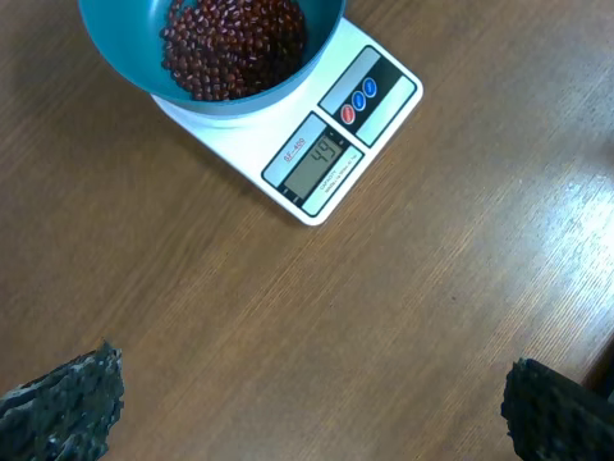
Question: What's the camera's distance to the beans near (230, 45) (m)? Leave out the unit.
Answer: 0.31

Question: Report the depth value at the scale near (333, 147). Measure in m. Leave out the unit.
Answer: 0.33

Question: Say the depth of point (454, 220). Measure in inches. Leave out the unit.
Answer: 14

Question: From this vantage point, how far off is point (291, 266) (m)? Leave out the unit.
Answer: 0.34

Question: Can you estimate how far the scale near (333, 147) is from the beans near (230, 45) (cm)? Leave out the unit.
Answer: 11

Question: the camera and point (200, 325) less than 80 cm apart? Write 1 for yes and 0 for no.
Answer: 1

